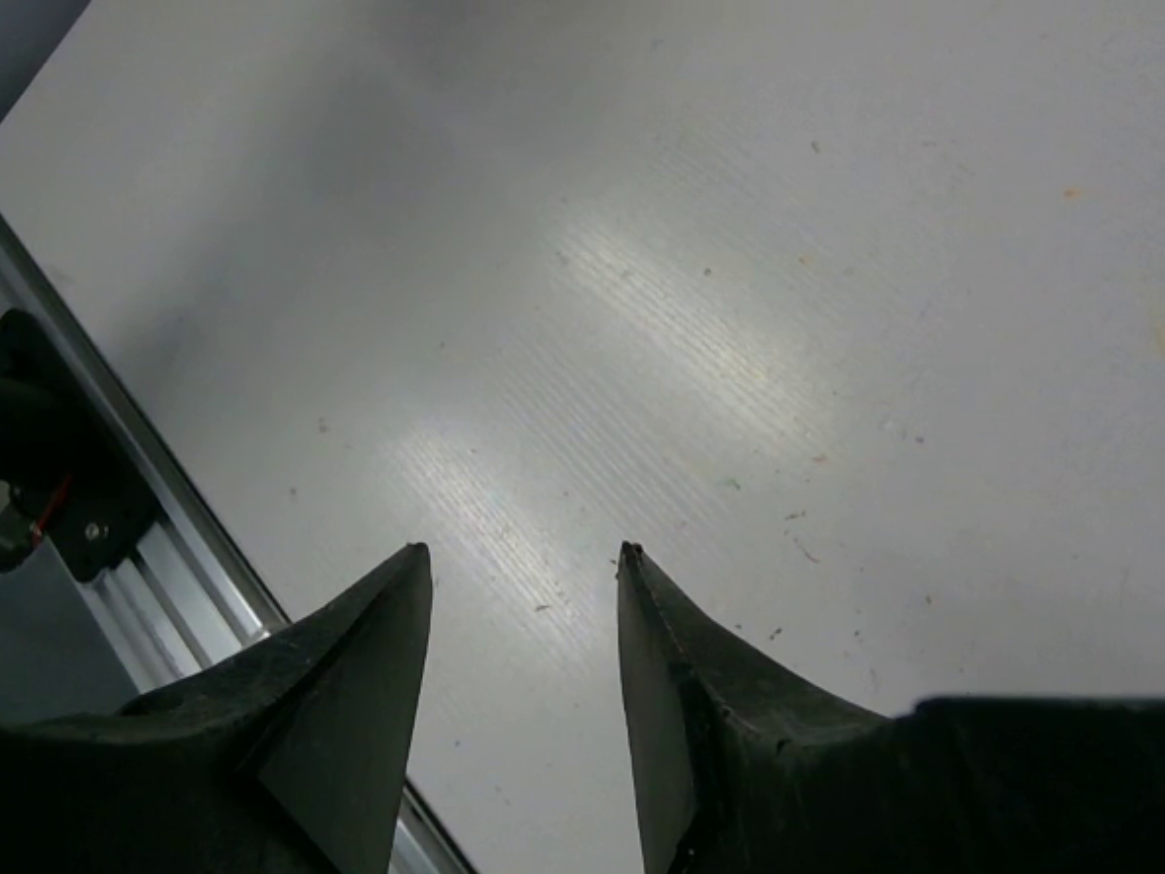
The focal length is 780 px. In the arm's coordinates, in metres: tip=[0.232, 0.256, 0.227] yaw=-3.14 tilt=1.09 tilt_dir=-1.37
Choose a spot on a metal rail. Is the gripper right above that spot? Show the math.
Metal rail: at (117, 573)
Spot straight below the gripper: (712, 590)
Error right in the image: about -0.355 m
Error up in the image: about 0.013 m
Image right, in the arm's axes = (cos(yaw), sin(yaw)) = (cos(-3.14), sin(-3.14)) = (-1.000, -0.002)
Image up, in the arm's axes = (-sin(yaw), cos(yaw)) = (0.002, -1.000)
Move = error right * image right + error up * image up = -0.355 * (-1.000, -0.002) + 0.013 * (0.002, -1.000) = (0.355, -0.012) m
Goal = tip + move = (0.232, 0.256) + (0.355, -0.012) = (0.587, 0.244) m
Distance to move = sqrt(0.355^2 + (-0.012)^2) = 0.355 m
Lined up (within 0.02 m)? 0.355 >= 0.02, so no
